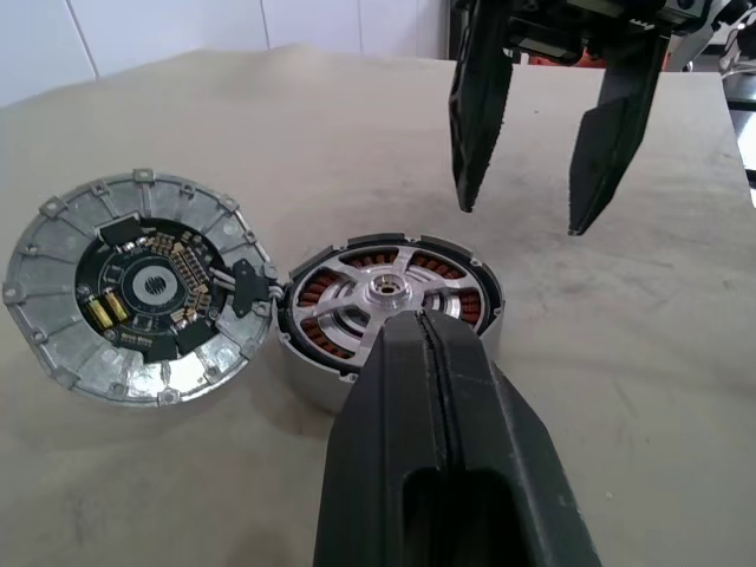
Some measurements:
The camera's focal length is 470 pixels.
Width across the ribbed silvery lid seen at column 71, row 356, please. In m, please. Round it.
0.08 meters.

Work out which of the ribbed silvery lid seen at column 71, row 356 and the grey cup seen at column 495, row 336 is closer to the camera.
The ribbed silvery lid.

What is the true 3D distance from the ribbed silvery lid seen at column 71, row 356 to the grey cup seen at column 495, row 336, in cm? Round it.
14 centimeters.

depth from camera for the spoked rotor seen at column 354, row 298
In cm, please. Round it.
18 centimeters.

